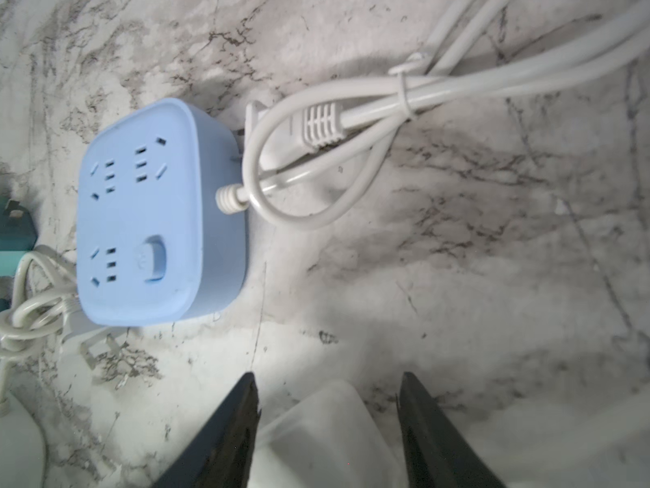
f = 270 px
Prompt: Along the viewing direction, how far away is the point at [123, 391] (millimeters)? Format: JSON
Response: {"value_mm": 181}

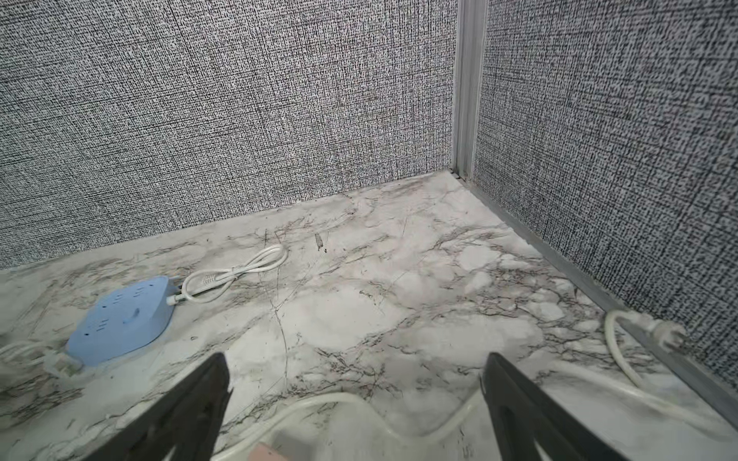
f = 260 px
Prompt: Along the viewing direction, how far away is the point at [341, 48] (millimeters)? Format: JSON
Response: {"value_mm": 434}

